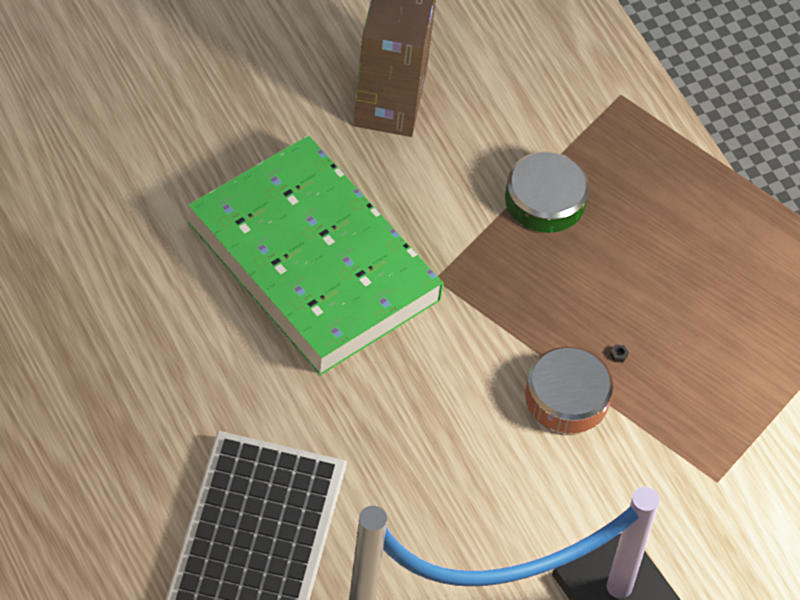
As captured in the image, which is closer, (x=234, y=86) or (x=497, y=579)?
(x=497, y=579)

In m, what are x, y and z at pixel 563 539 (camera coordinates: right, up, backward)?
(0.158, -0.232, -2.724)

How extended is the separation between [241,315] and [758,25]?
5.402 feet

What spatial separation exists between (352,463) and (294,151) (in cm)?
35.7

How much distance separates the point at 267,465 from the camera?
272.8 centimetres

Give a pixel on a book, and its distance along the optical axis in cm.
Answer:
(315, 254), 284.3 cm

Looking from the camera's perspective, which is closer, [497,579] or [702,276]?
[497,579]

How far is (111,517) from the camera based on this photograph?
270.1 centimetres

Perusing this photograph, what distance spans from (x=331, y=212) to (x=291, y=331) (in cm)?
14.1

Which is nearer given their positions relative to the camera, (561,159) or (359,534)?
(359,534)

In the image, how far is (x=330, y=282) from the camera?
282.6 cm

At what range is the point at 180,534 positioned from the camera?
8.846 ft

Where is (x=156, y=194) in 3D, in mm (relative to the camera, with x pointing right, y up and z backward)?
(-252, 109, -2910)

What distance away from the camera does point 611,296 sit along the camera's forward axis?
113.44 inches

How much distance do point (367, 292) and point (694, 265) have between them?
1.147ft

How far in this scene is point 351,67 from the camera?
3.018 metres

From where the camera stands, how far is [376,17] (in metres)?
2.862

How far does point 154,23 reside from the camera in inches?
119.35
